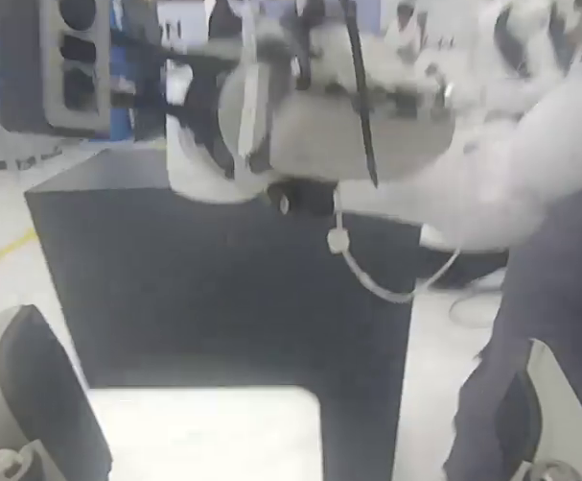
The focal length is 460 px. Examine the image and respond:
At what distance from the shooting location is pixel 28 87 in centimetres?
17.8

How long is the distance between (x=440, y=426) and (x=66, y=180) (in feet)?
4.31

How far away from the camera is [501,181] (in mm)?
432

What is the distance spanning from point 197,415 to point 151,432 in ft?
0.23

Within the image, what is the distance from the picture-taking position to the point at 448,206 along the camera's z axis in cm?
43.6

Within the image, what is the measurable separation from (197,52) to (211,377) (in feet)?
2.71

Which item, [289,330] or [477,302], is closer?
[289,330]

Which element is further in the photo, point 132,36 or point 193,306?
point 193,306

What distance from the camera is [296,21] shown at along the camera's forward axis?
0.18m

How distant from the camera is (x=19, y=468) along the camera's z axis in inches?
2.69

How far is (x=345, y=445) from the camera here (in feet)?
3.37

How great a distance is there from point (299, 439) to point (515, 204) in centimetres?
38.5

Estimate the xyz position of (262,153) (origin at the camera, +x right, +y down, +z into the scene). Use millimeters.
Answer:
(-12, -36, 204)

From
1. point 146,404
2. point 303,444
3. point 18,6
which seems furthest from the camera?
point 146,404

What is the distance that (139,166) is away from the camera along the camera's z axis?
101.9 cm

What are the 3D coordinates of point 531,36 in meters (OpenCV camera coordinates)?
(0.942, -0.792, 1.905)

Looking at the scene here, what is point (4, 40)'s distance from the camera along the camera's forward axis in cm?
17.7

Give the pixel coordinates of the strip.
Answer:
(349,10)
